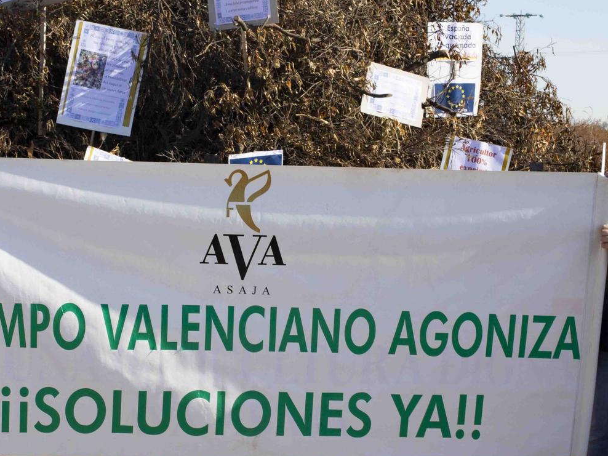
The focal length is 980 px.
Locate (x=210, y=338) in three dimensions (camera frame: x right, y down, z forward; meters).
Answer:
(-0.39, 0.45, 4.00)

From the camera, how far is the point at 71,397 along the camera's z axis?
3925 mm

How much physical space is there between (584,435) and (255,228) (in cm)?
165

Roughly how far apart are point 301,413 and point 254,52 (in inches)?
157

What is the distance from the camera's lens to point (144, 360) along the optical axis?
13.0 ft

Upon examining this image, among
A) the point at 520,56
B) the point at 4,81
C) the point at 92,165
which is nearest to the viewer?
the point at 92,165

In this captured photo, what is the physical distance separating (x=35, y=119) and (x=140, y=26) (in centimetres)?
112

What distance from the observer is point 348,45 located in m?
7.78

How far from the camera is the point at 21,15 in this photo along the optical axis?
24.8ft

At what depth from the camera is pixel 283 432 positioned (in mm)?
4076

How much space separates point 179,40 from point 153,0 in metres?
0.42

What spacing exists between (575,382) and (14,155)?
502 centimetres

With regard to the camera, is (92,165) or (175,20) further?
(175,20)

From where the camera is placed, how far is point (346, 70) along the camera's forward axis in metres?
7.69

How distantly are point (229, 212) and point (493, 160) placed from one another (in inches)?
160

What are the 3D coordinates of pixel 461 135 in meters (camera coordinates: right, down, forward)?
(1.32, -0.78, 8.49)

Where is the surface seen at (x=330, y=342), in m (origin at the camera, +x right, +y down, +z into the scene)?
(0.11, 0.47, 4.06)

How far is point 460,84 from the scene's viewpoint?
8.35m

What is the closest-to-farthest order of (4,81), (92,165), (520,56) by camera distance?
1. (92,165)
2. (4,81)
3. (520,56)

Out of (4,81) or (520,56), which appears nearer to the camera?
(4,81)

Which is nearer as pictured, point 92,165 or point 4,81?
point 92,165

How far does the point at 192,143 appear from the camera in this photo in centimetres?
780

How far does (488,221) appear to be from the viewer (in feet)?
13.4
